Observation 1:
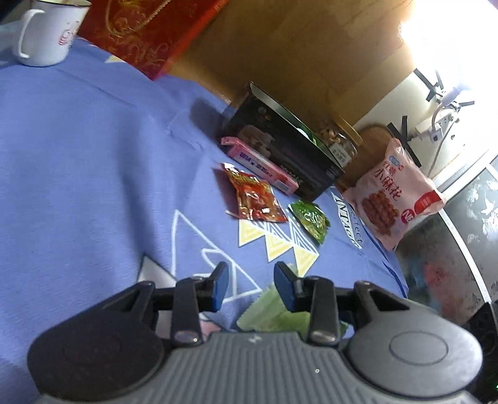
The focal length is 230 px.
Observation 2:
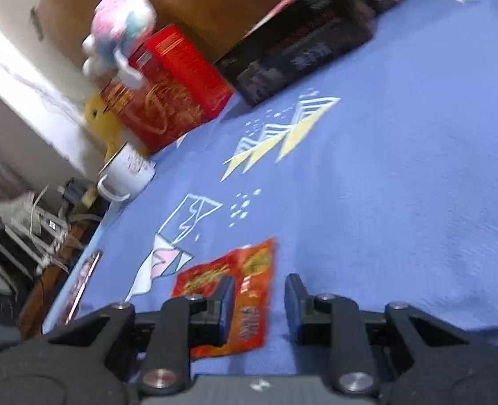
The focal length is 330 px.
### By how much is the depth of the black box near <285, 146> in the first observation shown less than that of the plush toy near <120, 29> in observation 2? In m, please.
0.168 m

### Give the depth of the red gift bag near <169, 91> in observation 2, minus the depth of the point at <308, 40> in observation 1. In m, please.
0.212 m

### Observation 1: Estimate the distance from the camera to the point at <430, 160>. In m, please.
About 0.597 m

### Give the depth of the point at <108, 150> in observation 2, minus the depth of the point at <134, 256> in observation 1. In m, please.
0.602 m

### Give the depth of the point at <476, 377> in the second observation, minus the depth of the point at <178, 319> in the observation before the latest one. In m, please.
-0.022 m

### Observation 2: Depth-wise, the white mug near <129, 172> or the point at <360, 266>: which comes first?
The point at <360, 266>

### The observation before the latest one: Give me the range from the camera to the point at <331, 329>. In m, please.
About 0.064 m

